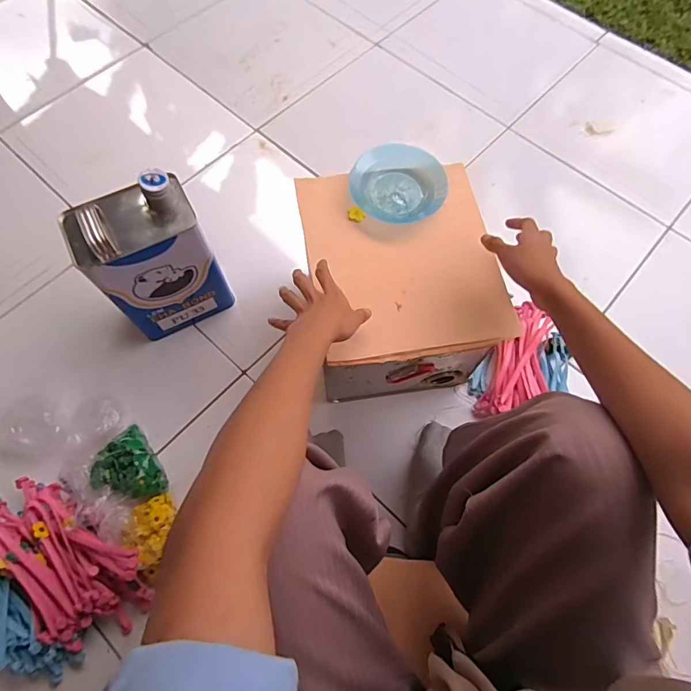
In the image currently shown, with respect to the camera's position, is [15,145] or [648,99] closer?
[15,145]

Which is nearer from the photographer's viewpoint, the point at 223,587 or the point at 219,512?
the point at 223,587

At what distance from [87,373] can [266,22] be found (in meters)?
0.907

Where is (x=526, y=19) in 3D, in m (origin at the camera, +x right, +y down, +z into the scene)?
(0.459, -0.828, 1.131)

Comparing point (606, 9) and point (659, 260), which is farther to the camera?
point (606, 9)

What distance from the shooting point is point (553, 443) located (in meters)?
0.336

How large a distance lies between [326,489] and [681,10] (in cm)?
199.5

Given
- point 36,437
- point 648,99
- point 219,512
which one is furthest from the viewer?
point 648,99

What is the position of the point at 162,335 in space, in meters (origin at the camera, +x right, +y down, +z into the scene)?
(-0.318, -0.017, 0.771)

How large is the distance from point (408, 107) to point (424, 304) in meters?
0.667

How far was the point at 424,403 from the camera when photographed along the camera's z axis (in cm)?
75.6

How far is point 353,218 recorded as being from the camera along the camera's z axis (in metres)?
0.595

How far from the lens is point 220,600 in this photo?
20.8 cm

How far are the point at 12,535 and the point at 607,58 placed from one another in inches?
58.22

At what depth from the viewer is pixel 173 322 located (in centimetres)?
75.8

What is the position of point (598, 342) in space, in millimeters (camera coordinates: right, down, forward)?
(214, -3, 376)

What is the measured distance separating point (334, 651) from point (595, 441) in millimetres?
244

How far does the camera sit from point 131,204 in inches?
24.09

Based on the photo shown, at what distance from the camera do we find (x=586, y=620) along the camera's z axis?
0.333m

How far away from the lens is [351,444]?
714 millimetres

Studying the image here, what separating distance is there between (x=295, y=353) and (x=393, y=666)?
28.1 cm

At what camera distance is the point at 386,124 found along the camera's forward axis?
3.343 ft

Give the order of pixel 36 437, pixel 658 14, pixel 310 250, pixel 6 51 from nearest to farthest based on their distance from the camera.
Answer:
1. pixel 310 250
2. pixel 36 437
3. pixel 6 51
4. pixel 658 14
